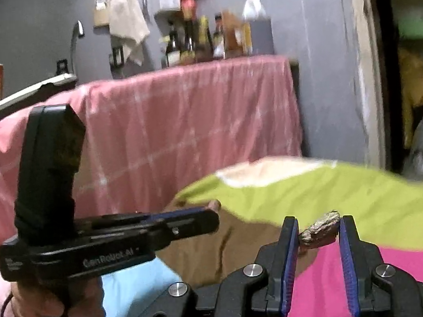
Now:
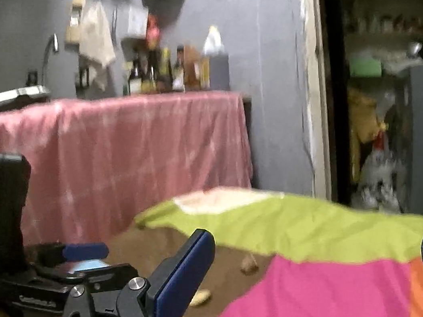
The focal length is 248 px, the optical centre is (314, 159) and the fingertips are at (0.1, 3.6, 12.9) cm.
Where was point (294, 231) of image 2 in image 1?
[347, 206]
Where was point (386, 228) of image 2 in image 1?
out of view
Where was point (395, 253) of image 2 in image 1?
out of view
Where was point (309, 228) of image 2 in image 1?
[364, 203]
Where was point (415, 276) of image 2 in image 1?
out of view
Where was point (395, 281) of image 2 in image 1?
out of view
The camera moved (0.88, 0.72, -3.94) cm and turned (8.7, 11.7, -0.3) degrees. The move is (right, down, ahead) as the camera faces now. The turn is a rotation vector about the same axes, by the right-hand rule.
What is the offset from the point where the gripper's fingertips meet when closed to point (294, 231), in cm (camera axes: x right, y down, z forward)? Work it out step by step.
Same point in image 1: (347, 206)
Lens distortion: small
Corrected for the turn = (347, 206) rotated by (-8.7, -11.7, 0.3) degrees = (296, 246)
Disparity in y = 246 − 231 = 15 px
Pixels from centre = 246 − 159 = 87 px
Depth = (focal length × move down − pixels from centre × move ahead) ÷ disparity = (248 × 0.72 − 87 × (-3.94)) ÷ 15 = (178.56 − (-342.78)) ÷ 15 = 521.34 ÷ 15 = 34.8 cm
Right of the camera ≈ -2.9 cm
Down from the camera ≈ 10.4 cm
Offset = (right, down, depth) − fingertips = (-2.9, 10.4, 34.8) − (0.1, 3.6, 12.9) = (-3.0, 6.8, 21.9) cm
Between the fingers? no
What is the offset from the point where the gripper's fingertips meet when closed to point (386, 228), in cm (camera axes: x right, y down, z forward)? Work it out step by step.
Same point in image 1: out of view, so can't triangulate
Depth ≈ 30.7 cm
Right of the camera ≈ 9.5 cm
Down from the camera ≈ 9.0 cm
Offset = (right, down, depth) − fingertips = (9.5, 9.0, 30.7) − (0.1, 3.6, 12.9) = (9.4, 5.4, 17.8) cm
Between the fingers? no
